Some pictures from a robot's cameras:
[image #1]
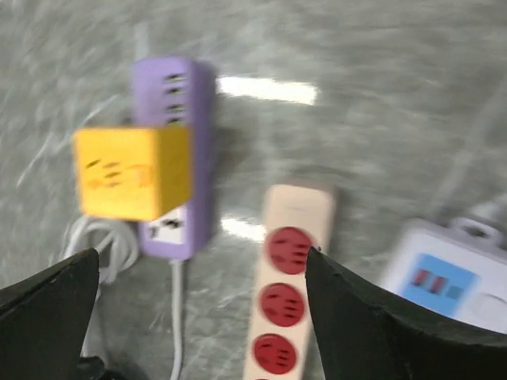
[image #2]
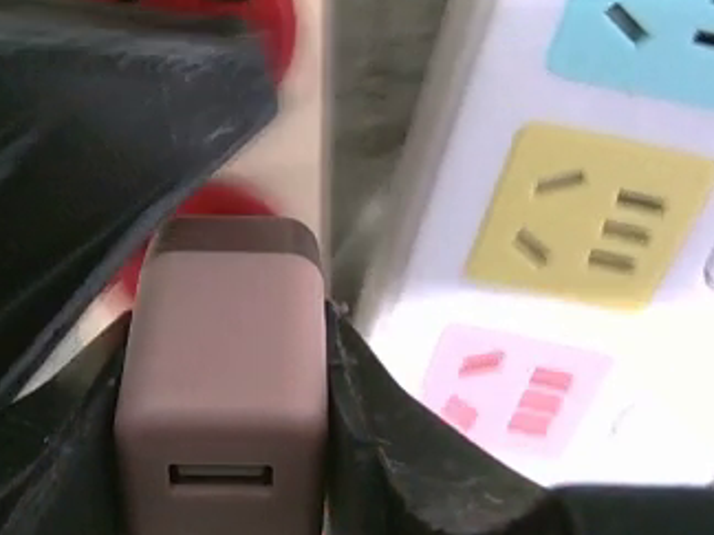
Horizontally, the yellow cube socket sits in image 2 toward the right.
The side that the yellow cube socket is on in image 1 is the left.
